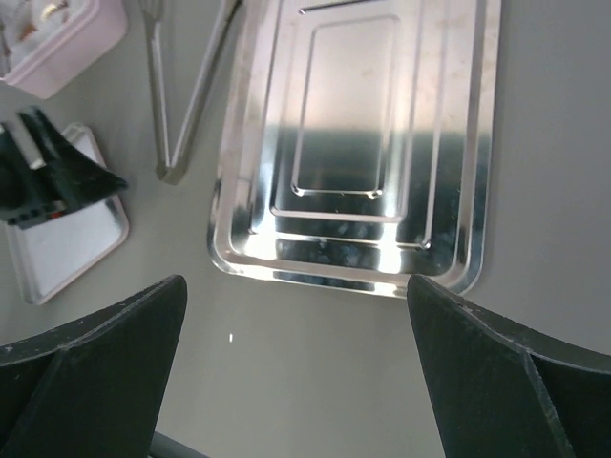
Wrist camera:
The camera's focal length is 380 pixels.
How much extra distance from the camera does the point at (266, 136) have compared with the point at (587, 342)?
12 cm
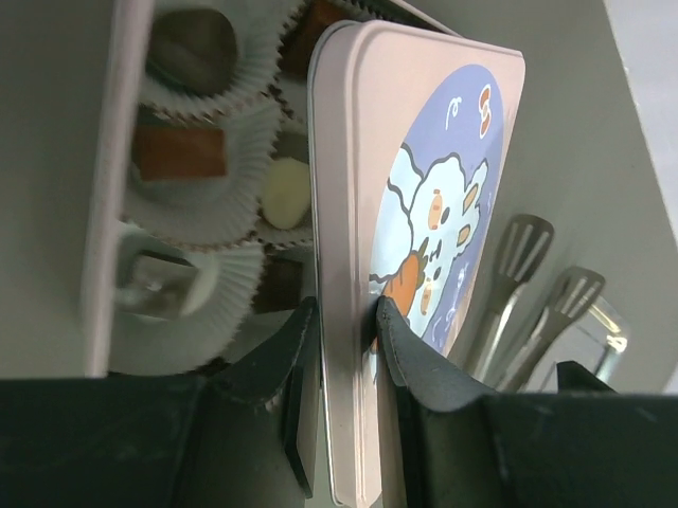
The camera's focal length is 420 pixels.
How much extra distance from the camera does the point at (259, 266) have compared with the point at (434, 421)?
15 cm
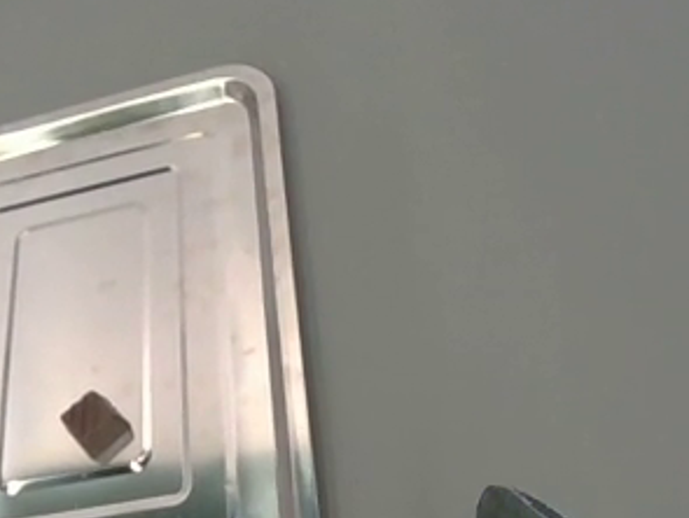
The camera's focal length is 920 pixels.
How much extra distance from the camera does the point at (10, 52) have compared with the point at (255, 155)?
11 cm
